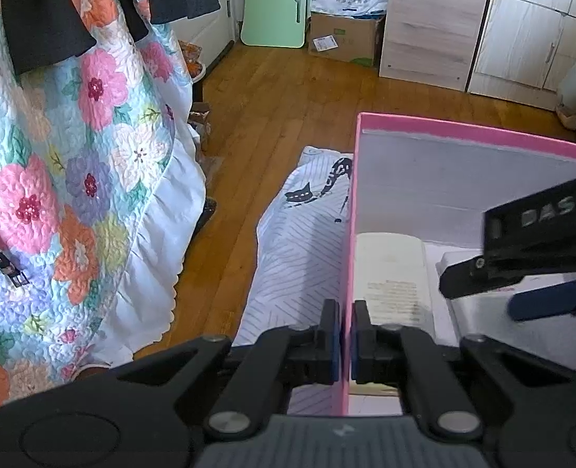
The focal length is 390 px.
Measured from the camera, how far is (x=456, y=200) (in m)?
0.250

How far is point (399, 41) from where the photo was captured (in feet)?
5.479

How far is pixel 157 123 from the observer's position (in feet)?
2.842

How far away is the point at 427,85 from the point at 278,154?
3.036ft

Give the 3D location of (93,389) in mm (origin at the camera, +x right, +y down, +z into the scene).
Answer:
(-40, 31, 68)

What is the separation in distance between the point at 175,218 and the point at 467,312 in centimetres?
84.5

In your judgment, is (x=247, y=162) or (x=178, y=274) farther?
(x=247, y=162)

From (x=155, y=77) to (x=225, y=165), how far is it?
20.81 inches

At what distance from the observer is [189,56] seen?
1.399m

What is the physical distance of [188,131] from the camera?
1031 millimetres

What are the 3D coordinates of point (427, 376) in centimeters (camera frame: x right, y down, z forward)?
(2.7, 2.9, 7.1)

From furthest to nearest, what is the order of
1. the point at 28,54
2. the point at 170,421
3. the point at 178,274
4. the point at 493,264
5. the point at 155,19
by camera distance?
the point at 178,274 → the point at 155,19 → the point at 28,54 → the point at 493,264 → the point at 170,421

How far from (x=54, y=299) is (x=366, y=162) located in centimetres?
63.6

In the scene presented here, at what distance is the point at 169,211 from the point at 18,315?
47.6 centimetres

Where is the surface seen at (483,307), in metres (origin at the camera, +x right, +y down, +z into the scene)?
(0.131, 0.051, 0.238)

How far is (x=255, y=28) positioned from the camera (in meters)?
2.103

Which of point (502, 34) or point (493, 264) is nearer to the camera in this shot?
point (493, 264)

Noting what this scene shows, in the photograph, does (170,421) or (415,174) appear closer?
(170,421)

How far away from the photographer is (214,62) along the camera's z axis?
1959 mm

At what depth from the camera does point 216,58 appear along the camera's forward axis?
197.8 centimetres

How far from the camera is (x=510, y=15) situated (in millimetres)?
1365

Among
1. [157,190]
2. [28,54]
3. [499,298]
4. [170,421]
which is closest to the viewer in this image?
[170,421]

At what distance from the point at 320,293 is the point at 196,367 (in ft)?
0.631
